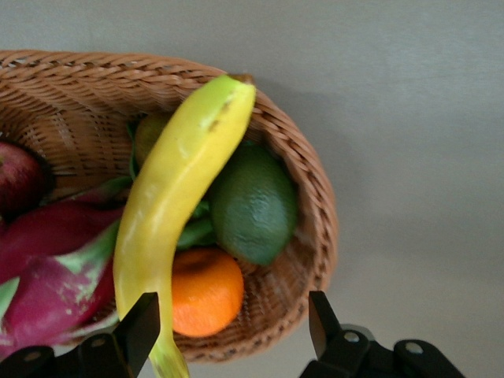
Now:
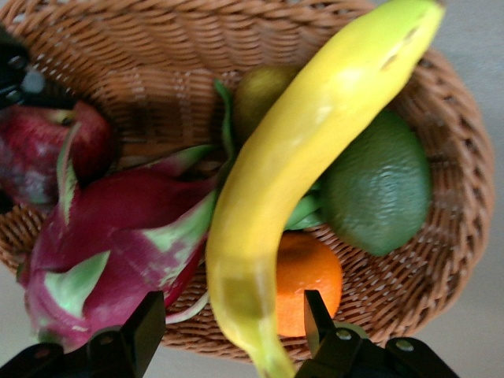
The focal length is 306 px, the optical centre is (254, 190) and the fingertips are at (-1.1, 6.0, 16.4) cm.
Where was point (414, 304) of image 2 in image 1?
[294, 302]
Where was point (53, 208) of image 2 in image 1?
out of view
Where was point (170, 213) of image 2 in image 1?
[82, 239]
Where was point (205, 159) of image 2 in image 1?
[127, 187]
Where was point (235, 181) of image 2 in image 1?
[126, 213]
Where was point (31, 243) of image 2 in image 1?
out of view
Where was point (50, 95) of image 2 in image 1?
out of view
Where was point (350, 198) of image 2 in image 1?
[229, 219]
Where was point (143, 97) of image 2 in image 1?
[69, 137]
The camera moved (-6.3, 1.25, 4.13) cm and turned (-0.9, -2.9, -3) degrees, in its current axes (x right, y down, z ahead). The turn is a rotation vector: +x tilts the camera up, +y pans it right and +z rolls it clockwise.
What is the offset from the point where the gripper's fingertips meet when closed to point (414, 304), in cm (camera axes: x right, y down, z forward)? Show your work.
In image 1: (294, 302)
Lens distortion: small
Corrected for the turn = (294, 302) rotated by (0.9, 2.9, 3) degrees = (304, 300)
Disparity in x = 304 - 414 = -110 px
Pixels from centre = 304 - 254 = 50 px
Depth = (focal length * move right - pixels from centre * move ahead) / disparity = (306 * (-6.3) - 50 * 4.13) / (-110) = (-1927.8 - 206.5) / (-110) = -2134.3 / (-110) = 19.4 cm
Right of the camera ≈ 10.3 cm
Down from the camera ≈ 7.4 cm
Offset = (right, down, depth) - fingertips = (10.3, 7.4, 19.4) - (-1.1, 6.0, 16.4) = (11.4, 1.4, 3.0) cm
Between the fingers? no
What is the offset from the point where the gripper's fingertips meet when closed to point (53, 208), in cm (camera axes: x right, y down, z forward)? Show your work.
In image 1: out of view, so can't triangulate
Depth by eye ≈ 18.8 cm
Right of the camera ≈ -12.5 cm
Down from the camera ≈ 1.1 cm
Offset = (right, down, depth) - fingertips = (-12.5, 1.1, 18.8) - (-1.1, 6.0, 16.4) = (-11.4, -4.9, 2.4) cm
Between the fingers? no
